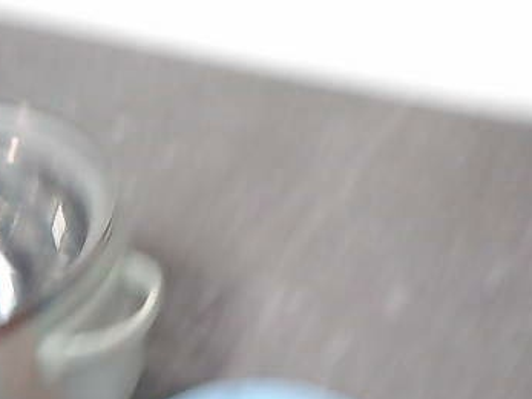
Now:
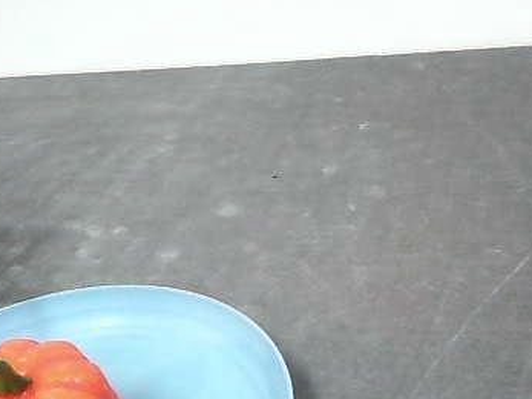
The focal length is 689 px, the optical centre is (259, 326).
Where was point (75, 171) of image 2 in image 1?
[261, 207]
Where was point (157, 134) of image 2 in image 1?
[337, 177]
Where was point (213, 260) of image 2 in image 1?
[380, 358]
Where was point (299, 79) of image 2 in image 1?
[480, 135]
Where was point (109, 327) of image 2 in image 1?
out of view
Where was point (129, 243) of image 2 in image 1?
[307, 315]
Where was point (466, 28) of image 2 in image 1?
out of view
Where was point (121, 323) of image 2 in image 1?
out of view
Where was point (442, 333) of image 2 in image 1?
out of view
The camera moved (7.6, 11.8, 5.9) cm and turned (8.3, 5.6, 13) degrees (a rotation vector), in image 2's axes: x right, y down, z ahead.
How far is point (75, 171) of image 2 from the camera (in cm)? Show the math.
Same point in image 1: (261, 207)
Lens distortion: small
With the camera's turn undone = (261, 207) rotated by (-8.3, -5.6, -13) degrees = (179, 317)
Parallax in y = 317 - 171 = 146 px
Pixels from centre = 317 - 326 = -9 px
Depth = (focal length × move down - pixels from centre × move ahead) / parallax = (689 × 11.8 - (-9) × 5.9) / 146 = (8130.2 - (-53.1)) / 146 = 8183.3 / 146 = 56.1 cm
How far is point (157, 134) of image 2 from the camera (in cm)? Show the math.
Same point in image 1: (337, 177)
Lens distortion: small
With the camera's turn undone = (337, 177) rotated by (-8.3, -5.6, -13) degrees = (245, 273)
Parallax in y = 273 - 134 = 139 px
Pixels from centre = 273 - 326 = -53 px
Depth = (focal length × move down - pixels from centre × move ahead) / parallax = (689 × 11.8 - (-53) × 5.9) / 139 = (8130.2 - (-312.7)) / 139 = 8442.9 / 139 = 60.7 cm
